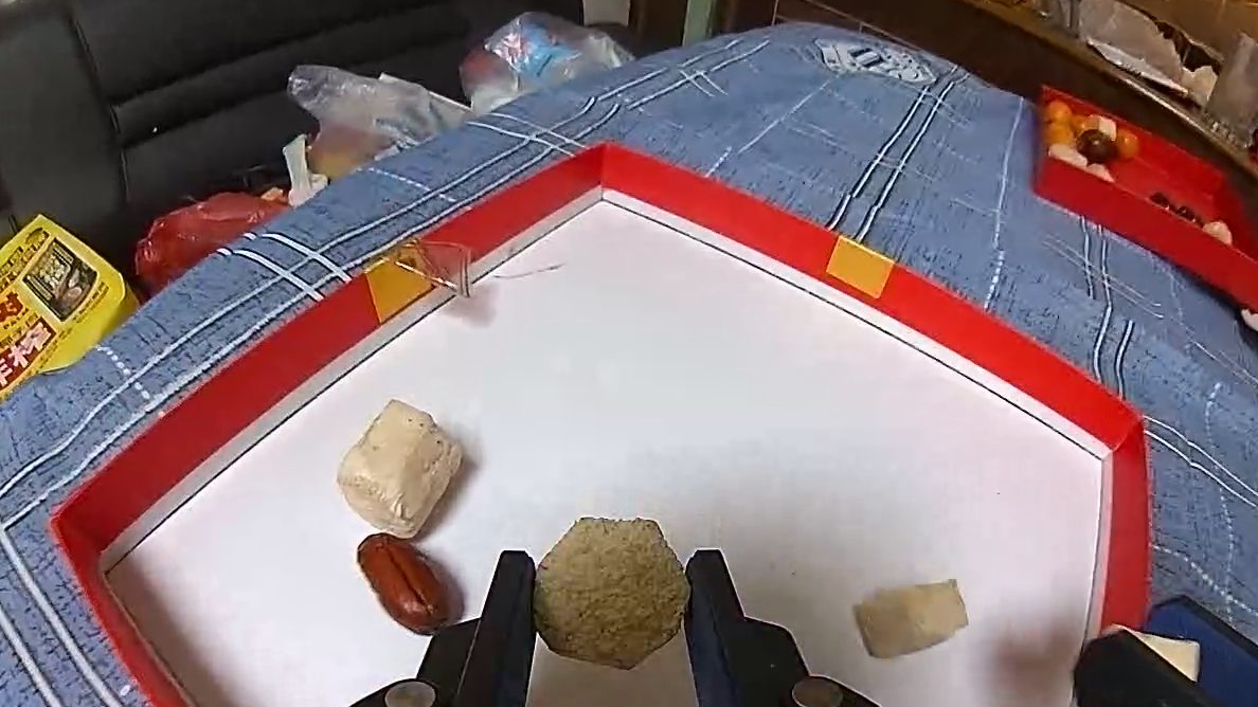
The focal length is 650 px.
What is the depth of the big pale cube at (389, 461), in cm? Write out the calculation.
Actual size ≈ 2.5 cm
Opposite edges: (359, 439), (439, 499)
Size in pixels = √((439 - 359)² + (499 - 439)²) = 100 px
Distance = focal length · actual size / size in pixels = 650 · 2.5 / 100 = 16.2 cm
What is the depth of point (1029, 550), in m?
0.174
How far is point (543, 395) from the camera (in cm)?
20.1
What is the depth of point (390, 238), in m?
0.244
